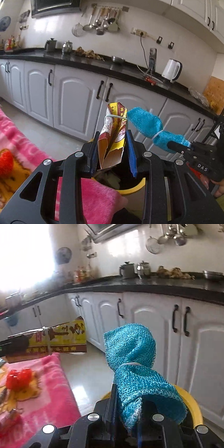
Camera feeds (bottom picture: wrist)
Is the pink blanket at (44,387) nearer the camera than the yellow bin at (188,399), or is it the reverse?
The yellow bin.
Which of the blue knitted cloth at (136,368) or the red bow at (19,379) is the shorter distance from the camera?
The blue knitted cloth.
Compare the depth of the surface at (157,273) and the surface at (217,290). Which is farther?
The surface at (157,273).
need distance the blue knitted cloth at (136,368) to the pink blanket at (44,387)
(in centimeters)
35.2cm.
Need the closer of the surface at (24,300) and the carton at (60,340) to the camera.
The carton at (60,340).
Need depth of the surface at (18,265) from the camera. (in centimeters)
171.2cm.
From the camera's point of view, how much farther is the surface at (40,249) than the surface at (102,409), in centimeters?
175.5cm.
